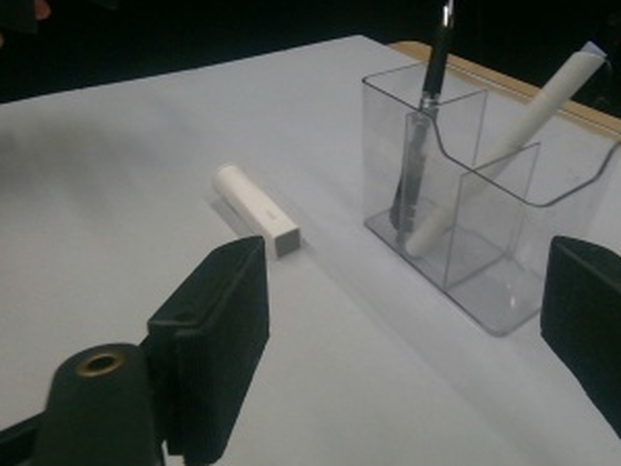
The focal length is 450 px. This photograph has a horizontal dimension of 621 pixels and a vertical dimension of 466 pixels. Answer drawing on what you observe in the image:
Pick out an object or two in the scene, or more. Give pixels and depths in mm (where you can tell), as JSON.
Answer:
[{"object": "short white stick", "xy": [257, 210], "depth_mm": 297}, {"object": "black pen", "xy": [421, 123], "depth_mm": 216}, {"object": "clear plastic holder", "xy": [487, 201]}, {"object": "white pen", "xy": [528, 119], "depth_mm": 213}]

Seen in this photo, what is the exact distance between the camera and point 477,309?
23.3 centimetres

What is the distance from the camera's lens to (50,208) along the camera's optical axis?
0.35m

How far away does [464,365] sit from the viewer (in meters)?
0.22

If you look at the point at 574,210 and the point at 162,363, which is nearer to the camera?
the point at 162,363

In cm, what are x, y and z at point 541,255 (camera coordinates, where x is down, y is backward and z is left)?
(1.1, -19.9, -10.7)

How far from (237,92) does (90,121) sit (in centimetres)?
14.9

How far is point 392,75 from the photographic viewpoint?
0.26 m

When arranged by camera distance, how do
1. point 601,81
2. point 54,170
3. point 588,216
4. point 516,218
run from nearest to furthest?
point 516,218, point 588,216, point 54,170, point 601,81

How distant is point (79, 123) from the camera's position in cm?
46.1

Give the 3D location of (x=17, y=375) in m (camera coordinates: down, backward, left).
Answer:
(0.070, -0.234, 0.142)

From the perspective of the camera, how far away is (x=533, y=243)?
0.19 m

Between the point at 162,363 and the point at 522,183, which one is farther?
the point at 522,183

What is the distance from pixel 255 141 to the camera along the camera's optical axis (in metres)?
0.42

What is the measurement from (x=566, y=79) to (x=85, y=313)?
277 millimetres

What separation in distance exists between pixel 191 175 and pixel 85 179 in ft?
0.27

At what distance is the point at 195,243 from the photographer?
0.31 metres

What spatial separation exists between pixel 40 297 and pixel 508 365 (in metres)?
0.26
